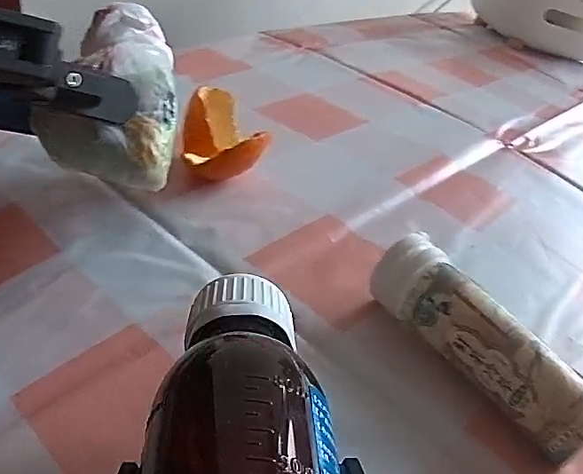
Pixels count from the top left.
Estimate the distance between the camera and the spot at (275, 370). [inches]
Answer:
Around 4.1 inches
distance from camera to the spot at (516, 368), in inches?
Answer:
Around 6.8 inches
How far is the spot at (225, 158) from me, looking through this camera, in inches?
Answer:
Around 10.2 inches
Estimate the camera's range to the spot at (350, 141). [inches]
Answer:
Around 13.2 inches
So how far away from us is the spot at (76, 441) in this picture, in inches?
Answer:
Around 6.1 inches
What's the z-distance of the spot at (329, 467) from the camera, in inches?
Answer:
Around 3.7 inches
